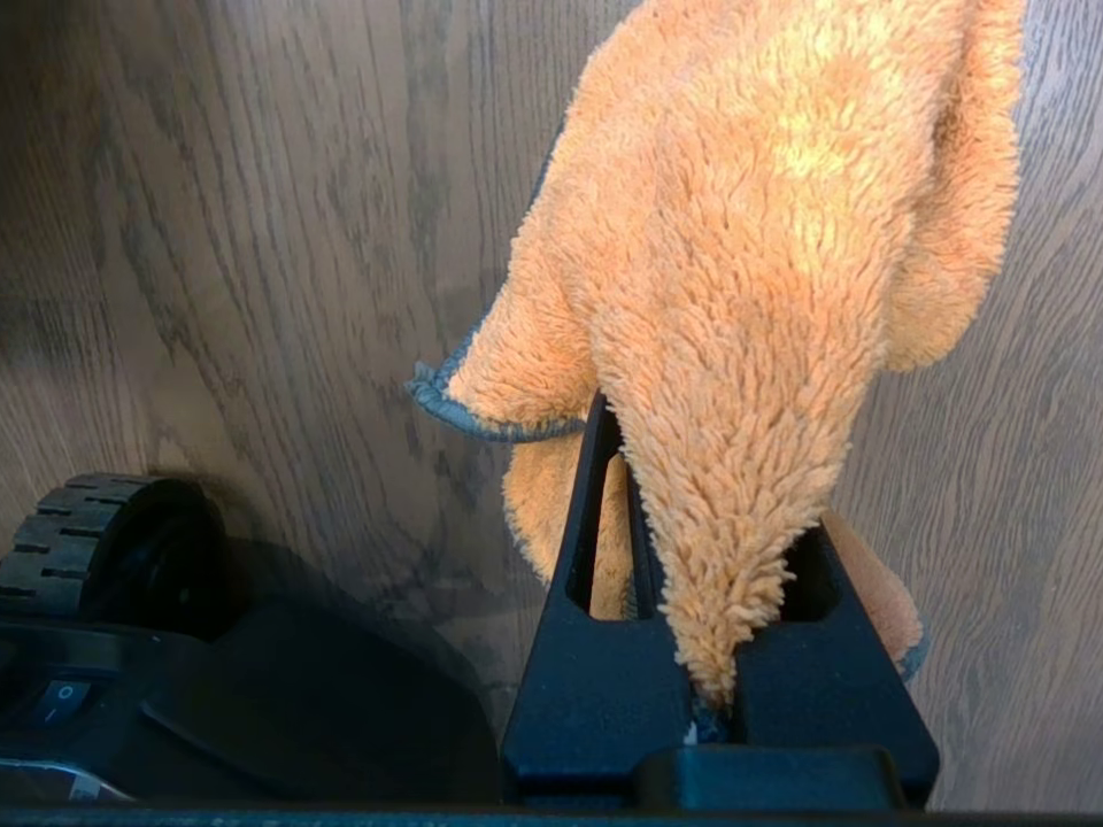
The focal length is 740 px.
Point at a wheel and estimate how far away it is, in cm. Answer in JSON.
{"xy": [109, 553], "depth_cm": 41.6}
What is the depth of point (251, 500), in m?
0.50
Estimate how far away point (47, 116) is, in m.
0.40
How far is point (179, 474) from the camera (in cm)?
49.9
